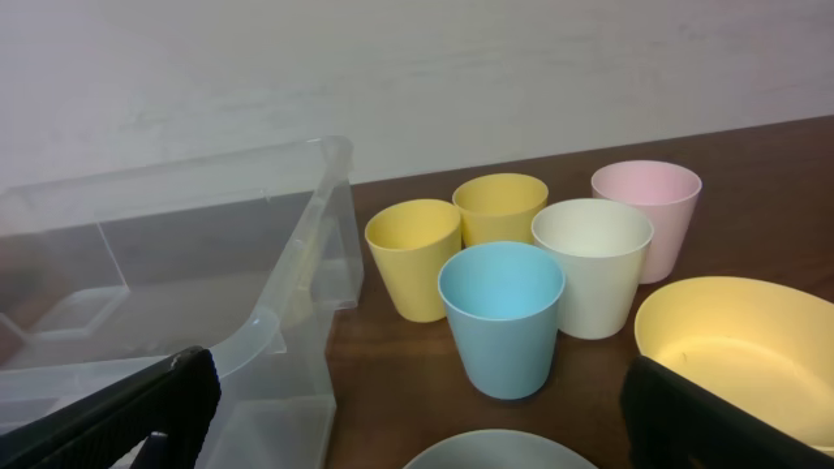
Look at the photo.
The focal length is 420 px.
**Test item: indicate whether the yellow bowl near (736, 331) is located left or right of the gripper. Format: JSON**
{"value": "right"}

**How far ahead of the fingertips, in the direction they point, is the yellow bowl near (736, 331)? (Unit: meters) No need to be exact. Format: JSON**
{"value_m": 0.15}

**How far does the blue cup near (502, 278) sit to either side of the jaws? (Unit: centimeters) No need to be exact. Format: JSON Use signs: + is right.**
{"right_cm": 6}

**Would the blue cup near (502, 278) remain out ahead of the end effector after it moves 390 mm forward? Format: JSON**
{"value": false}

